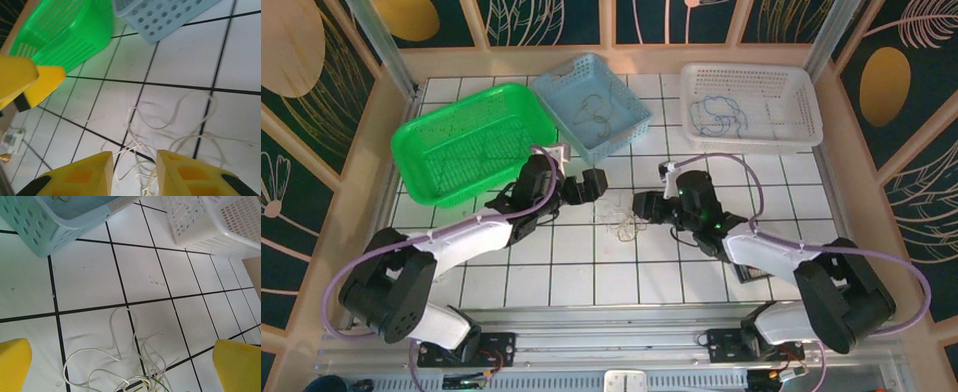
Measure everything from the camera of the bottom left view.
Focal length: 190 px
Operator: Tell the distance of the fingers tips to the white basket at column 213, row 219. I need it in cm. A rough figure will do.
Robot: The fingertips are 28 centimeters from the white basket at column 213, row 219.
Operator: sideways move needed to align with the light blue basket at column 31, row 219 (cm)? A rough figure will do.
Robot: From here, 9 centimeters to the left.
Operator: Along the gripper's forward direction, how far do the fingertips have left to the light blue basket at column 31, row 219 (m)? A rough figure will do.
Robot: Around 0.11 meters to go.
